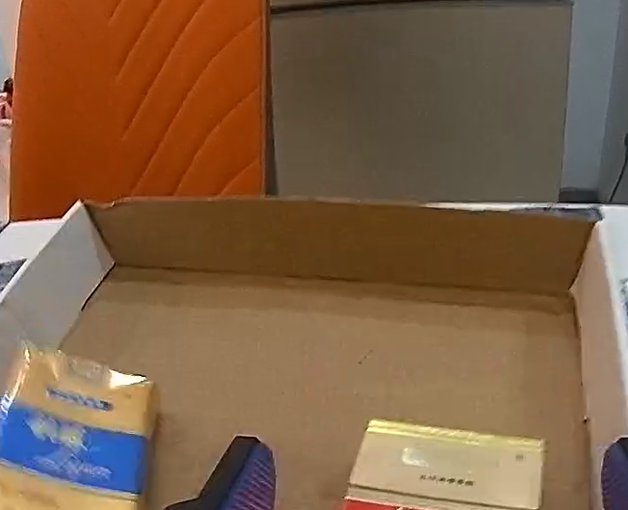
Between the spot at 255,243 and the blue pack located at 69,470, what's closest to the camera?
blue pack located at 69,470

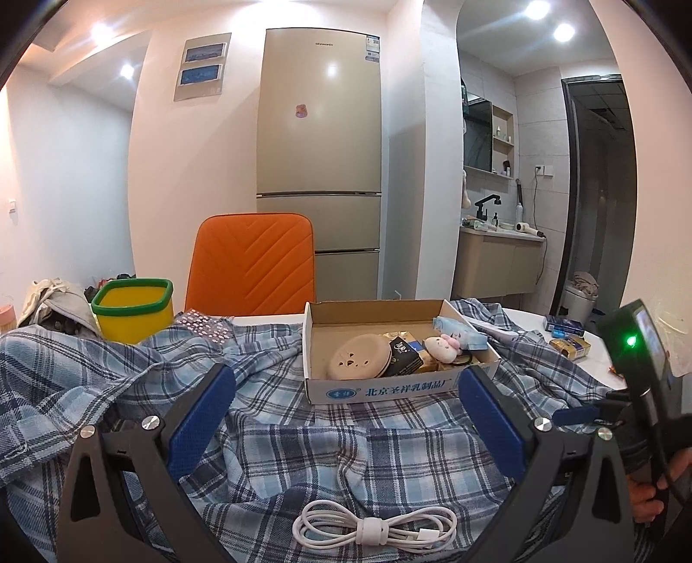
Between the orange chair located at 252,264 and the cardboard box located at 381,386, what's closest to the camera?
cardboard box

